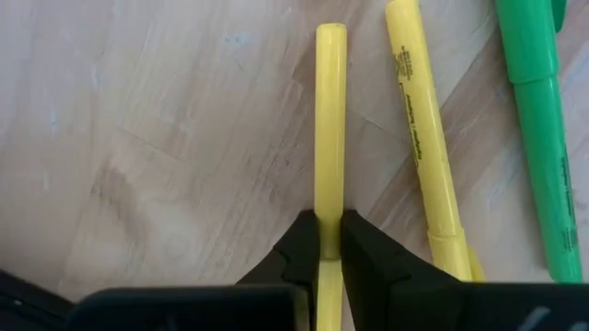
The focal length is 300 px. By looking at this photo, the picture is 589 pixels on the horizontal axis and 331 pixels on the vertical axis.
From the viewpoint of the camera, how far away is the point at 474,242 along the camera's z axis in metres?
0.09

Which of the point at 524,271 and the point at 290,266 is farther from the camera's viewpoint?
the point at 524,271

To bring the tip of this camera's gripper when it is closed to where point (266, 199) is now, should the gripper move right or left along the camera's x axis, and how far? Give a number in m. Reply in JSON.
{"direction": "left", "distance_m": 0.020}

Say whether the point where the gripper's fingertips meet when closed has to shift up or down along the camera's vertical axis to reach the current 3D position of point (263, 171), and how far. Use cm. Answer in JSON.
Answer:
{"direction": "up", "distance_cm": 1.8}

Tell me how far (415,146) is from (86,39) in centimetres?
10.1

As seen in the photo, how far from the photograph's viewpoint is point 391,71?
82 mm

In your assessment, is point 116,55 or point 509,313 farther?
point 116,55

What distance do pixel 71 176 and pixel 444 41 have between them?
12.4 cm

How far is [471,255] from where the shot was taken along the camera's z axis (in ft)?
0.31

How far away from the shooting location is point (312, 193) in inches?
3.65

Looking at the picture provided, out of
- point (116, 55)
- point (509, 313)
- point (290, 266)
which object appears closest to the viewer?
point (509, 313)

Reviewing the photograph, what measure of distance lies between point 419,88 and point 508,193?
4.4cm

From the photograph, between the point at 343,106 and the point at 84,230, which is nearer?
the point at 343,106

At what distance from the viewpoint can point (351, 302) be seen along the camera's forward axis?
0.284 ft

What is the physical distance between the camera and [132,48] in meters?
0.09

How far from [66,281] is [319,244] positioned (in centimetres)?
10.0

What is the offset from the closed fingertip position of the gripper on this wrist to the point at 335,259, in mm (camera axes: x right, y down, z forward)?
(2, 9, -18)

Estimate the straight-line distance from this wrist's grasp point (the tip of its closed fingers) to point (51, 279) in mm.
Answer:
106

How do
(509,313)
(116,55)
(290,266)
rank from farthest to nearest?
(116,55) → (290,266) → (509,313)

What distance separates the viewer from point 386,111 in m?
0.09

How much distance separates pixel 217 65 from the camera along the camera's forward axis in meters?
0.08

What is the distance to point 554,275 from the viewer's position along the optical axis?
0.09 m

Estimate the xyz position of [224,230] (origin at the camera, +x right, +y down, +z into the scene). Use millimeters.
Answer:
(-24, 20, 97)

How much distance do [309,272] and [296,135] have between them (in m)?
0.04

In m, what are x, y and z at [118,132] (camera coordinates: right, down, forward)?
(-0.058, -0.012, 0.096)

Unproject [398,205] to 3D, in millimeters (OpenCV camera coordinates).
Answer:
(31, 11, 92)

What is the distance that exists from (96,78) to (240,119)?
1.88 inches
